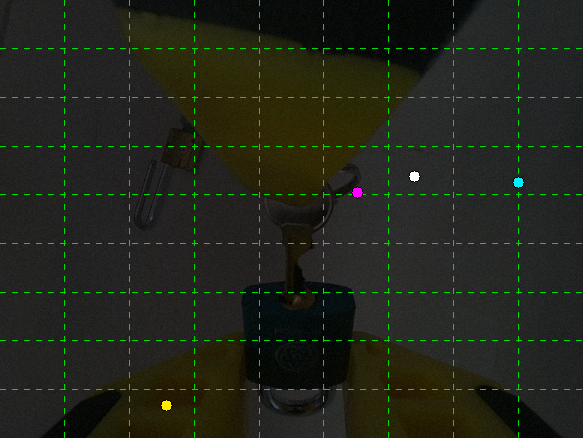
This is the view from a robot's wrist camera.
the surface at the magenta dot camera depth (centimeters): 19
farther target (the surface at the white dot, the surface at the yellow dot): surface at the white dot
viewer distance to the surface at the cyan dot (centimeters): 16
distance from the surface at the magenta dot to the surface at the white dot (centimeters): 3
